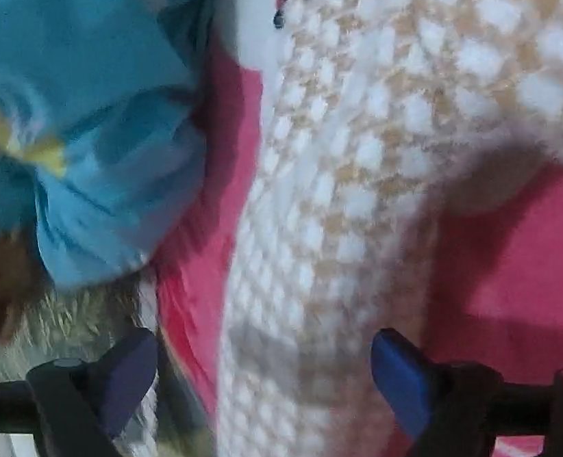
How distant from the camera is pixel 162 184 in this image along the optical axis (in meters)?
0.326

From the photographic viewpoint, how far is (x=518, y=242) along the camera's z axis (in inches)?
6.28

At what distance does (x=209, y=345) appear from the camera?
1.383ft

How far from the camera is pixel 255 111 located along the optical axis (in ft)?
0.959

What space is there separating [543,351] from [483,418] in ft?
0.320

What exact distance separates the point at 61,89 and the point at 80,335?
297 millimetres

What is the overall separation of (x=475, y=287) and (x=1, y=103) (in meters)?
0.252

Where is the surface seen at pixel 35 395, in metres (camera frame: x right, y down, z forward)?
(-0.042, 0.029, 0.078)

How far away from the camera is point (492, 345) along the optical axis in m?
0.176

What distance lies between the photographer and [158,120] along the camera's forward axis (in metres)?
0.299

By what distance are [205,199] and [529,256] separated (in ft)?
0.864

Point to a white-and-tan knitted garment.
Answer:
(525, 4)

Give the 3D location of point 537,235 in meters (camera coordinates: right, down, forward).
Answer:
(0.084, 0.003, 0.153)

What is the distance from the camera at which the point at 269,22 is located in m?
0.259

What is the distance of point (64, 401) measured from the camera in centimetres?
7.7
